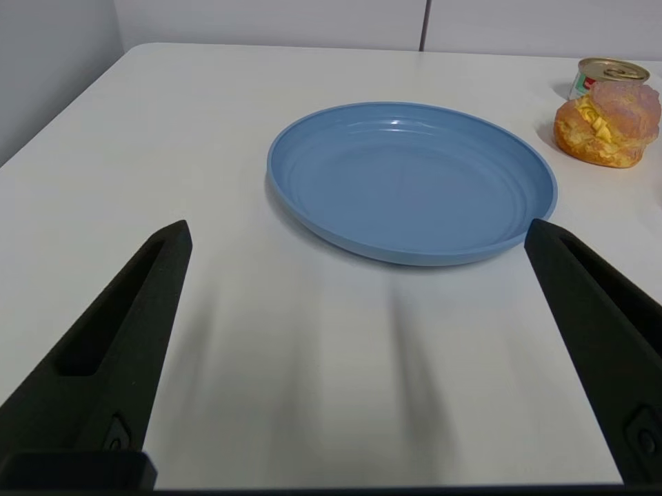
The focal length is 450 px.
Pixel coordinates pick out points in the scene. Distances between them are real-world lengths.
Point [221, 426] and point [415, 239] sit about 16.2 centimetres from each other.
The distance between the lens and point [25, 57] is 39.3 centimetres.
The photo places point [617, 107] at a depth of 34.8 centimetres.
